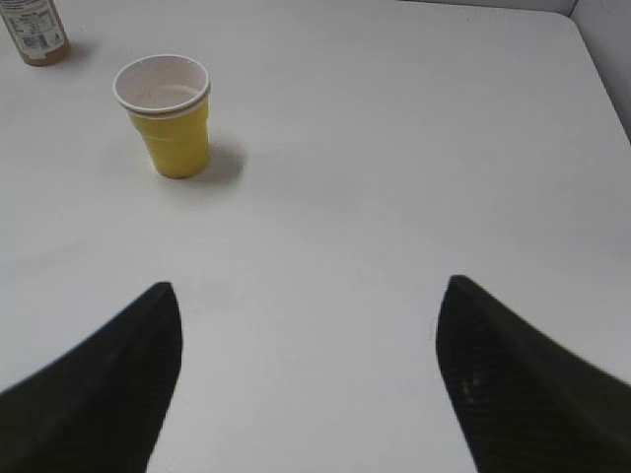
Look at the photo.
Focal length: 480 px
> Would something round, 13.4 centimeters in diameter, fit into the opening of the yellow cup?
nope
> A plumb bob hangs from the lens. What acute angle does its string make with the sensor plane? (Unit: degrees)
55 degrees
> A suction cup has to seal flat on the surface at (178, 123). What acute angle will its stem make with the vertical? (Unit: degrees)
83 degrees
